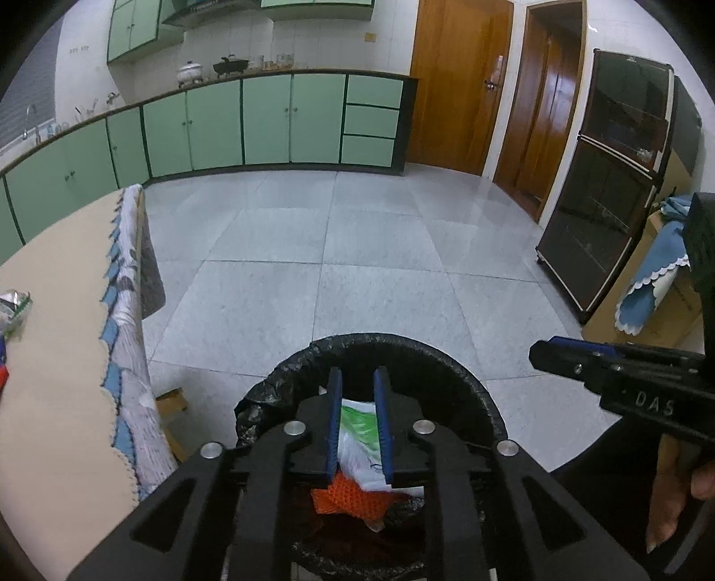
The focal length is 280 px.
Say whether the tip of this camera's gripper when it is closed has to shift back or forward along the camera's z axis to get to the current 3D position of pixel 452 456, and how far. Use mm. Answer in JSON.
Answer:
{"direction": "back", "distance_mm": 68}

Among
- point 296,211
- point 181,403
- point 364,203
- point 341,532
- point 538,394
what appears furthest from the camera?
point 364,203

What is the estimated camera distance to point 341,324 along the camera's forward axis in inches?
31.91

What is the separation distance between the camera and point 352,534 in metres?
0.315

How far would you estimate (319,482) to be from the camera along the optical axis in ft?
0.208

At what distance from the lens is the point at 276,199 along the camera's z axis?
1.407 m

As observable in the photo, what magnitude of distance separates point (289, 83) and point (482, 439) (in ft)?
6.693

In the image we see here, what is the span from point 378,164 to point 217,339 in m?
1.650

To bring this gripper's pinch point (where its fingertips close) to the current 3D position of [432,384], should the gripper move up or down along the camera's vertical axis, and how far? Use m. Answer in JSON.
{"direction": "down", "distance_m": 0.089}

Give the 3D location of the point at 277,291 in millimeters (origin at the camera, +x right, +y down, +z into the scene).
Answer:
(-269, -42, 889)

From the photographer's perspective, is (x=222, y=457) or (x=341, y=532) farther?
(x=341, y=532)

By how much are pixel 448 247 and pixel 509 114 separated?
5.939 feet

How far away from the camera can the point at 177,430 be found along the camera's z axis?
50.9 cm

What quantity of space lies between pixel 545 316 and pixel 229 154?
7.282 feet

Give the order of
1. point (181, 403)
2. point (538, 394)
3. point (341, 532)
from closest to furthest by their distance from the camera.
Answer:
point (341, 532) < point (181, 403) < point (538, 394)

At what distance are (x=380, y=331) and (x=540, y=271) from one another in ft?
3.184

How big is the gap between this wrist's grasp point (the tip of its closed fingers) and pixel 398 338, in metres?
0.278

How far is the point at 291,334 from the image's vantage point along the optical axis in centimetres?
76.5

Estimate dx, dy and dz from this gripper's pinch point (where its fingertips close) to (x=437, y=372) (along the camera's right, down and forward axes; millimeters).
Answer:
(120, 68, 256)

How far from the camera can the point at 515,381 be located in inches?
27.55

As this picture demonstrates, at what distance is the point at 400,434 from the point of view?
77 mm

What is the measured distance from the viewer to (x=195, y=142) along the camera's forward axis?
1549mm

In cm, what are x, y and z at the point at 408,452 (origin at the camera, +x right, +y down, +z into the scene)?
(1.5, 4.3, 7.0)

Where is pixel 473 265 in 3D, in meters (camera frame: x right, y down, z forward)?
(0.503, -0.169, 1.106)

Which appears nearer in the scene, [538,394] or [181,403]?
[181,403]

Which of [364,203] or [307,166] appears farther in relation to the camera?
[307,166]

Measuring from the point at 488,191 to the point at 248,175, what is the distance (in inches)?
74.38
